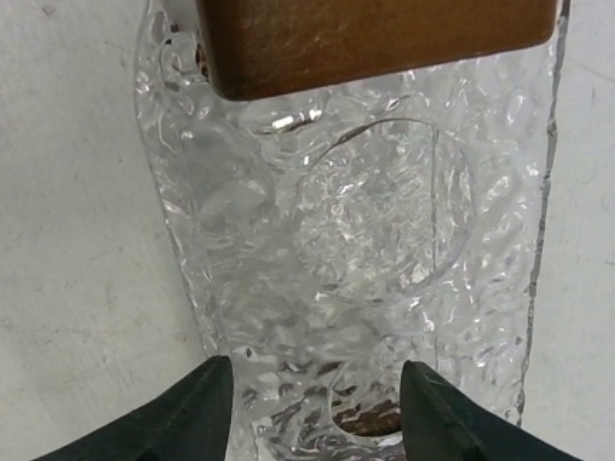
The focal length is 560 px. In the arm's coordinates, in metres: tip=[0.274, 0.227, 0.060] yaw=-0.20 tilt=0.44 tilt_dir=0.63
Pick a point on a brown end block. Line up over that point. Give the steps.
Brown end block: at (288, 24)
Where the gripper would land: (314, 371)
Gap right in the image ≈ -0.011 m
Gap up in the image ≈ 0.086 m
Image right, in the arm's axes = (cos(yaw), sin(yaw)) = (cos(-0.20), sin(-0.20)) = (0.980, -0.199)
Image up, in the arm's axes = (-sin(yaw), cos(yaw)) = (0.199, 0.980)
Move = gap right × image right + gap up × image up = -0.011 × (0.980, -0.199) + 0.086 × (0.199, 0.980) = (0.006, 0.086) m
Goal = tip + move = (0.274, 0.227) + (0.006, 0.086) = (0.280, 0.313) m
Distance to move = √(0.006² + 0.086²) = 0.086 m
Lined up before the move (within 0.02 m)? 0.086 ≥ 0.02, so no
